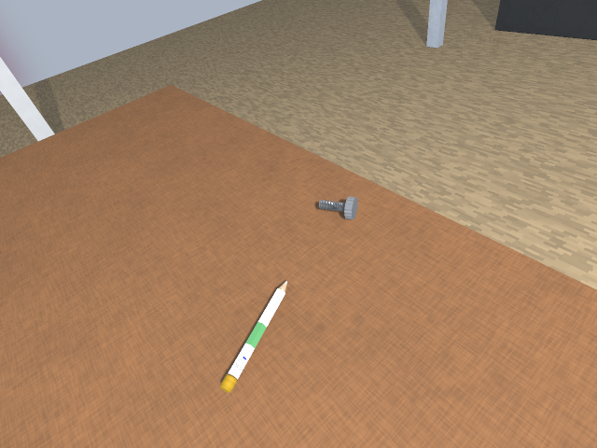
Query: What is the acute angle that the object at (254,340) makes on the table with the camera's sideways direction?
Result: 65 deg
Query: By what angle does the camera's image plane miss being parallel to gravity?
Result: 42 deg
